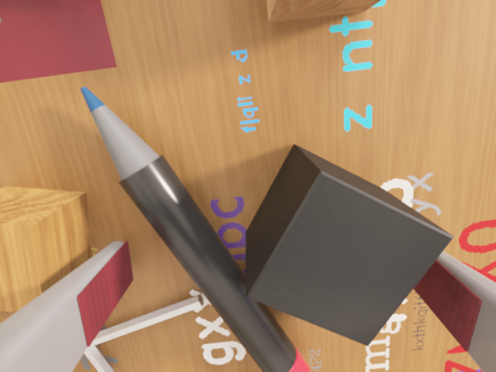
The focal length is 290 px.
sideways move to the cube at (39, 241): Left: 69 mm.
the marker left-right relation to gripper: Left.
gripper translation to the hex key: Left: 56 mm / down: 31 mm / forward: 0 mm.
